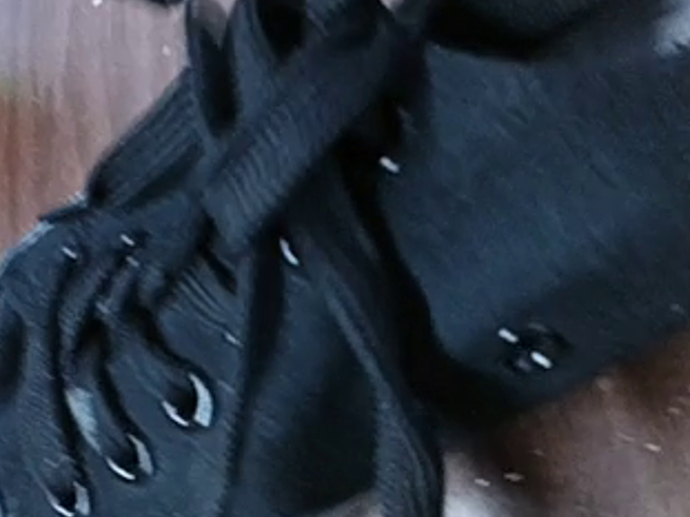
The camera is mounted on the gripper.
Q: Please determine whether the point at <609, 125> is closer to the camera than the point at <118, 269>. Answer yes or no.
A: Yes
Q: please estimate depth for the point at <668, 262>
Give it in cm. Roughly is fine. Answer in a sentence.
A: In camera coordinates, the point at <668, 262> has a depth of 8 cm.
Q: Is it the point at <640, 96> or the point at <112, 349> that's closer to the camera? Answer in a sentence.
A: Of the point at <112, 349> and the point at <640, 96>, the one nearer the lens is the point at <640, 96>.
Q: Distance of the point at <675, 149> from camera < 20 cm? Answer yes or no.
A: Yes
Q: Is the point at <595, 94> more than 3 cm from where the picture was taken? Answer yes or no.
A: Yes
